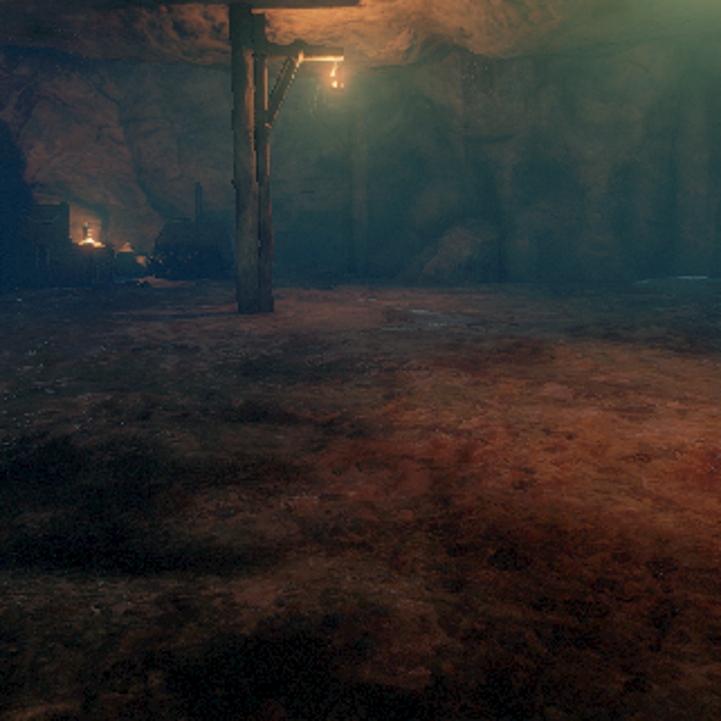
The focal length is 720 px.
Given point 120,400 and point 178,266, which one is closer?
point 120,400

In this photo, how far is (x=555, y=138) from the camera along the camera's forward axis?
1545 cm

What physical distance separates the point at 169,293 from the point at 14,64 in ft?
22.2

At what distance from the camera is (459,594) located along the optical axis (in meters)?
3.28

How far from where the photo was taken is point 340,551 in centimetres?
376

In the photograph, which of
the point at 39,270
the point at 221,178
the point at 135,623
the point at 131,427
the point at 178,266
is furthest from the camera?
the point at 221,178

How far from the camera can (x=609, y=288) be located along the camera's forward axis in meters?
13.7

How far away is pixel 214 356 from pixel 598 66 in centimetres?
1109

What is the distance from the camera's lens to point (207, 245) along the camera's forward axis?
53.7 ft

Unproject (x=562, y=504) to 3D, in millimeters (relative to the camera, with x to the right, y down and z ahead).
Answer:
(1160, 800, 4137)

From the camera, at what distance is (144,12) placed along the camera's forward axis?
11388mm

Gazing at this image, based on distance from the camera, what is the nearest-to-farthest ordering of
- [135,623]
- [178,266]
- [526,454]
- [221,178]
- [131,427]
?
[135,623], [526,454], [131,427], [178,266], [221,178]

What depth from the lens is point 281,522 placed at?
4.09 meters

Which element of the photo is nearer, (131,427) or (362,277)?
(131,427)

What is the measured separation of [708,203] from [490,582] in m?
14.7

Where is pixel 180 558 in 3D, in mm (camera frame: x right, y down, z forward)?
(-895, 975, 3836)

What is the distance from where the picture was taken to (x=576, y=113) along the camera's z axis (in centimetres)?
1542

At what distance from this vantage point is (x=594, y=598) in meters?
3.22

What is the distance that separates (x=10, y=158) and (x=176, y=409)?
585 inches

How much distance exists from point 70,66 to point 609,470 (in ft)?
54.3

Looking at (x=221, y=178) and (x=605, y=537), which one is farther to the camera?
(x=221, y=178)

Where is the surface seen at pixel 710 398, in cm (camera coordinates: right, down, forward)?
(302, 31, 606)

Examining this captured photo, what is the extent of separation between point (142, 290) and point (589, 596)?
12.2 metres
